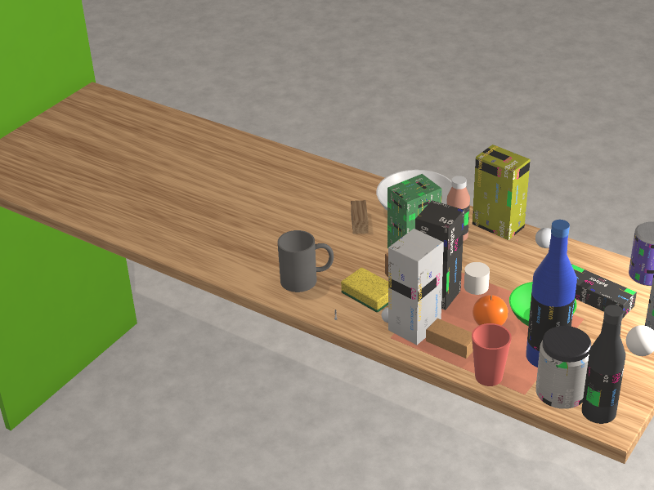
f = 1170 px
Prompt: Report the depth value at the box located at [414, 285].
Options: 212 cm | 317 cm
Response: 212 cm

Prompt: How far away from the viewer does pixel [541, 389] sit?
Options: 146 cm | 205 cm | 104 cm
Response: 205 cm

Prompt: Range to the ball located at [640, 340]?
Options: 212 cm | 86 cm | 135 cm
Response: 212 cm

Prompt: is pixel [160, 138] more distant from the lens than pixel [490, 28]
Options: Yes | No
Response: No

